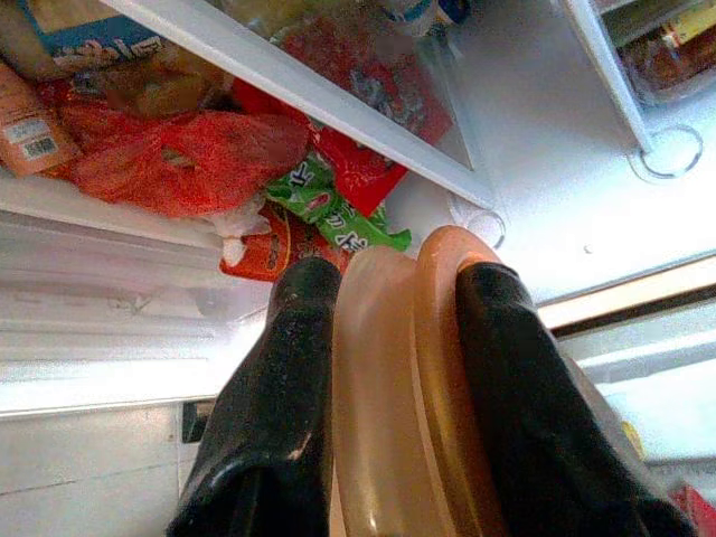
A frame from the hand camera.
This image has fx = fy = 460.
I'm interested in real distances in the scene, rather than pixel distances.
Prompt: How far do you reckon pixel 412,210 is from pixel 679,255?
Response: 0.287 meters

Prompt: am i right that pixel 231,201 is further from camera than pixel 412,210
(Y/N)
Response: N

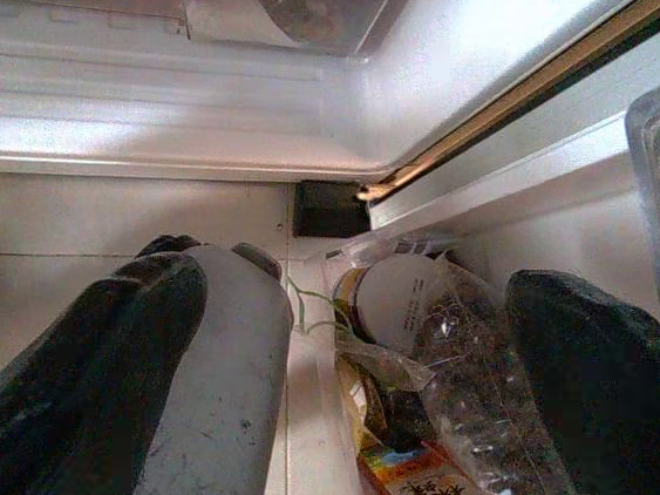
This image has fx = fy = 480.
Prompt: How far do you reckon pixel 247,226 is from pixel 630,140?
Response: 0.458 meters

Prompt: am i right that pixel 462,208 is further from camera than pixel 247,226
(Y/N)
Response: N

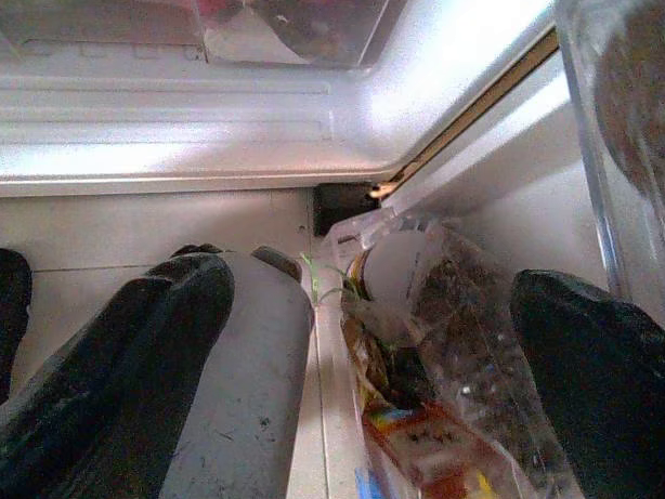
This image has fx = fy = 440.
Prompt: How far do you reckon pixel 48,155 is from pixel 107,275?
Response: 0.160 meters

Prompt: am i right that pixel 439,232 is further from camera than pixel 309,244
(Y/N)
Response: N

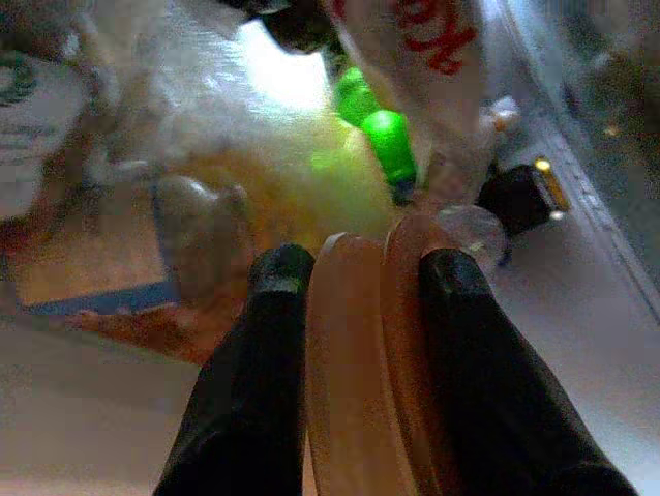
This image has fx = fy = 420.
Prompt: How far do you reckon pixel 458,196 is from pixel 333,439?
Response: 0.305 meters

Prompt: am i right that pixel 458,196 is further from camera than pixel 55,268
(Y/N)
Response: Y

